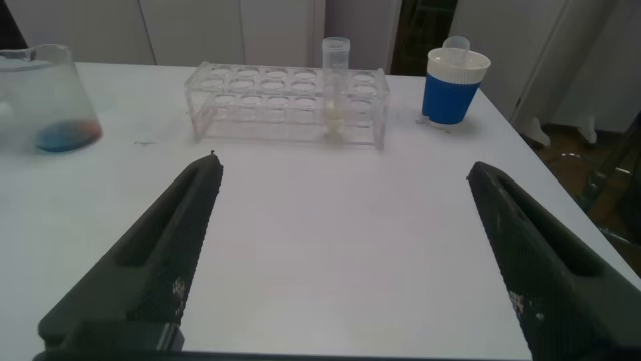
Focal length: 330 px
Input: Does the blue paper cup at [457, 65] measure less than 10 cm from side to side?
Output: yes
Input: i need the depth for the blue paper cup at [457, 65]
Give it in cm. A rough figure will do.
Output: 40 cm
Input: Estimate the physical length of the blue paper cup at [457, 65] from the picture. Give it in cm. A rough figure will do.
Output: 10 cm
